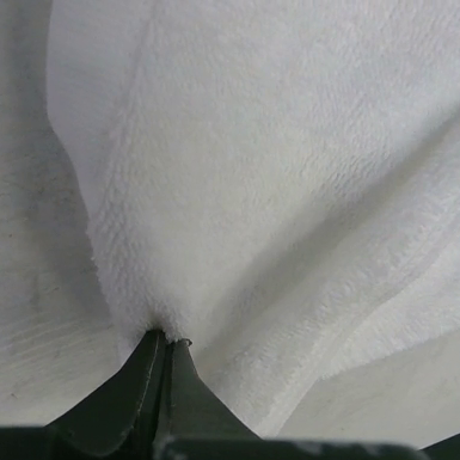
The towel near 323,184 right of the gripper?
Yep

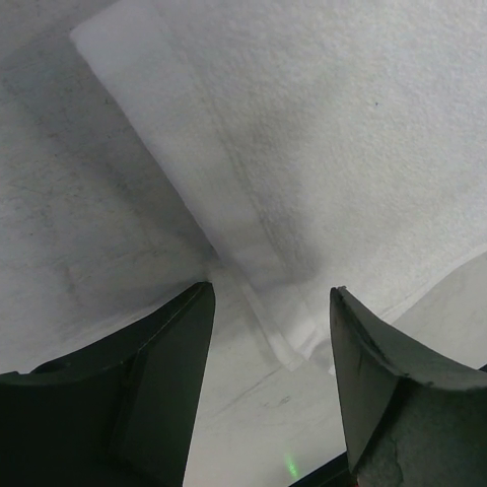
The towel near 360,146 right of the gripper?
Yep

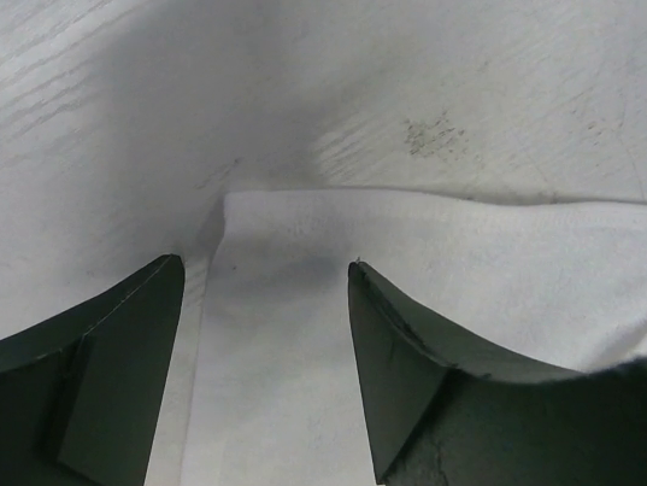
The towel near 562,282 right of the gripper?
Yep

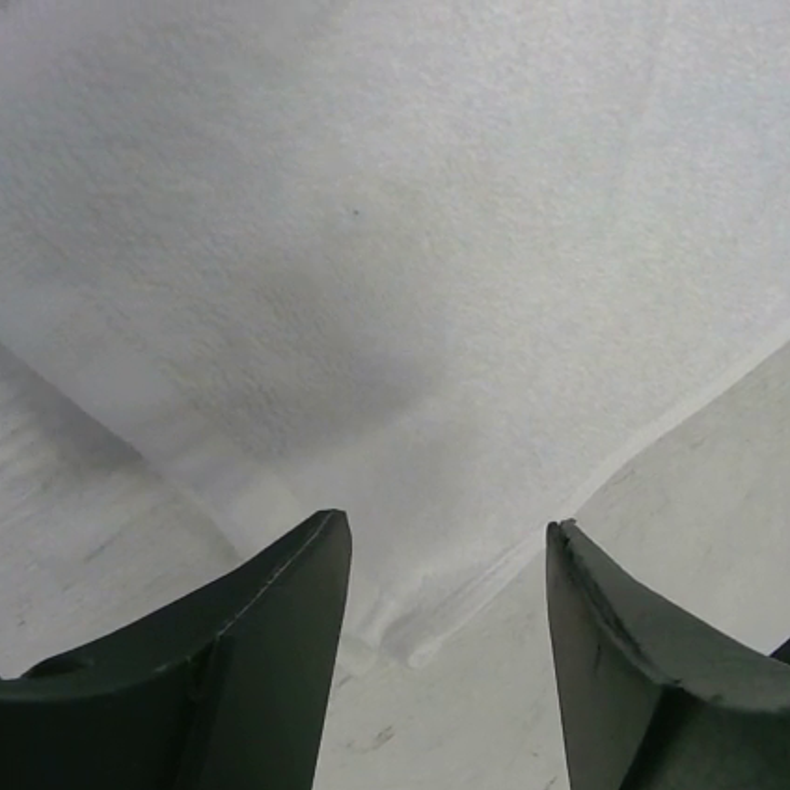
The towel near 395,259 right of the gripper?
Nope

